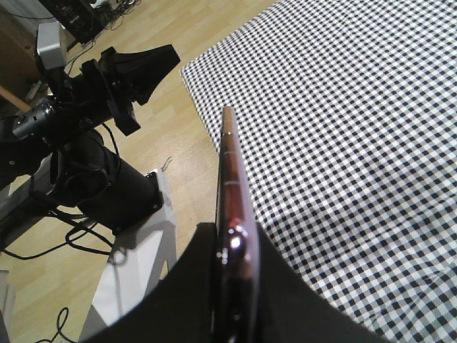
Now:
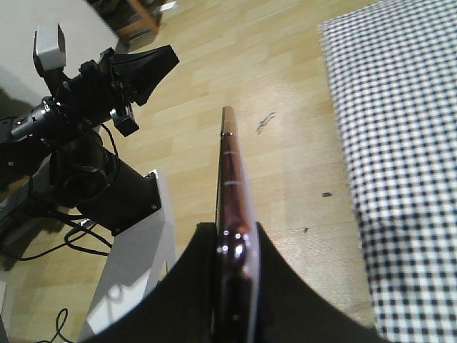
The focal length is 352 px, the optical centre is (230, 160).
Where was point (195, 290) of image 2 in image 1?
on the gripper
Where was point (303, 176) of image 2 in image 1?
[208, 199]
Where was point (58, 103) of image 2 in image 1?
moved
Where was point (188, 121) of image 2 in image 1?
hidden
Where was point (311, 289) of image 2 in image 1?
on the gripper
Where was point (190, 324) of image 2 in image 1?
on the gripper
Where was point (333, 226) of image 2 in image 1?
hidden
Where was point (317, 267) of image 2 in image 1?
hidden
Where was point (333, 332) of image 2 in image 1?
on the gripper
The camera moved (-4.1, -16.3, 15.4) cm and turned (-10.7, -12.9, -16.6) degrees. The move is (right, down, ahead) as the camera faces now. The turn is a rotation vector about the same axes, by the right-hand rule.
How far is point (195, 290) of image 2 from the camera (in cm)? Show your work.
In image 1: it moves with the camera, so can't triangulate
Depth ~ 7.6 cm
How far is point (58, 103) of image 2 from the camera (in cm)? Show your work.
In image 1: it moved, so can't triangulate
Depth ~ 39.6 cm
